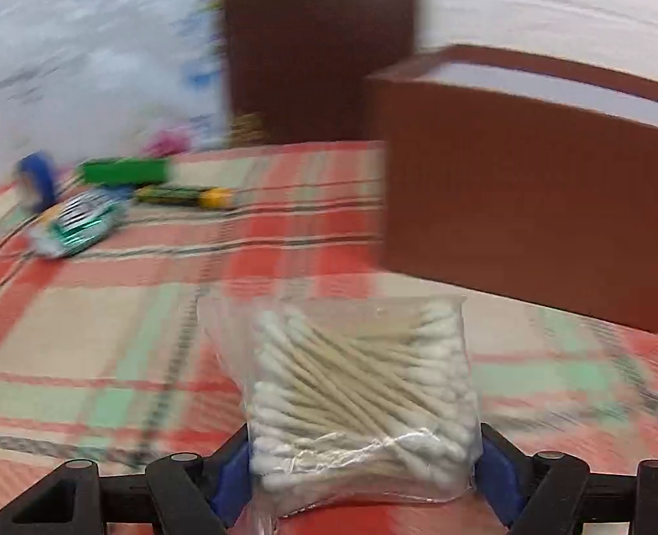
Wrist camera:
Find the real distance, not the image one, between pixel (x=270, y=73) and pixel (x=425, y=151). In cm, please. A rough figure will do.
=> 31
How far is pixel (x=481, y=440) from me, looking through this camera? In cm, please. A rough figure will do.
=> 12
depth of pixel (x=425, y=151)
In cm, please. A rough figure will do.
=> 22
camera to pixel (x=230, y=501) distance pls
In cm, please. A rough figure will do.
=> 10
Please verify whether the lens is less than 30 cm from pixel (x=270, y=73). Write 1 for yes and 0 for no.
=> 0
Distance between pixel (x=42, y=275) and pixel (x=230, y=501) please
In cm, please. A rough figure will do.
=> 25
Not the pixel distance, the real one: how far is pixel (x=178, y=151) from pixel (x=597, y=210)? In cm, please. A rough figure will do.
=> 44
